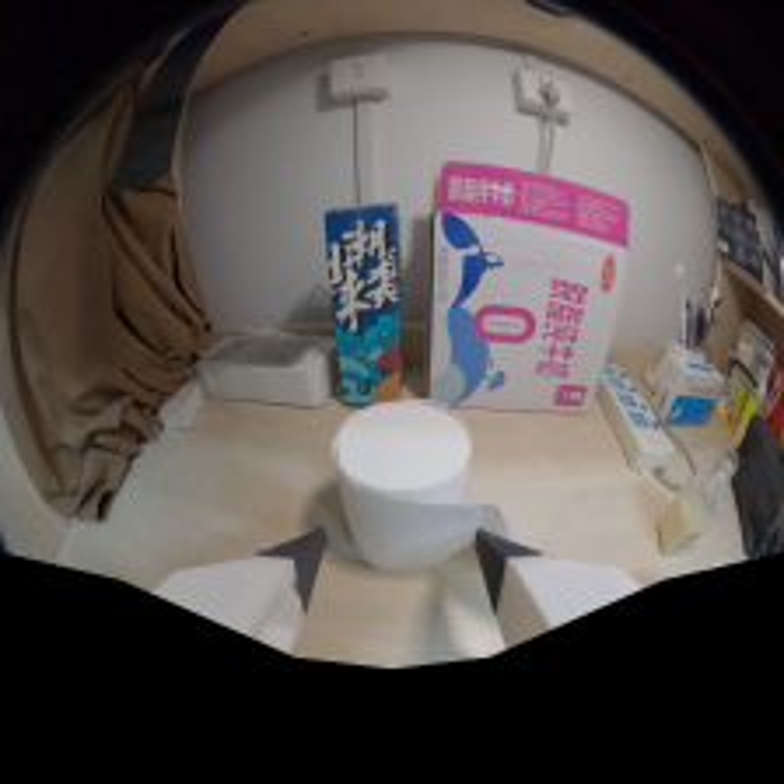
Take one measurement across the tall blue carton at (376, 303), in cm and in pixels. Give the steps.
Physical span ≈ 6.9 cm
Edges: (335, 305), (402, 302)
Span in pixels = sqrt((402 - 335)^2 + (305 - 302)^2) = 67 px
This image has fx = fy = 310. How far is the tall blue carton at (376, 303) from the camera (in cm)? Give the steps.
Depth = focal length * physical span / span in pixels = 310 * 6.9 / 67 = 31.9 cm
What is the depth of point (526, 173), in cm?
20.9
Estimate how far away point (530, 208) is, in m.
0.229
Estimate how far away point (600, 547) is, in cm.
19.7
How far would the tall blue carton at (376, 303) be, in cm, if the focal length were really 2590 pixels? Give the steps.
Depth = focal length * physical span / span in pixels = 2590 * 6.9 / 67 = 266.7 cm
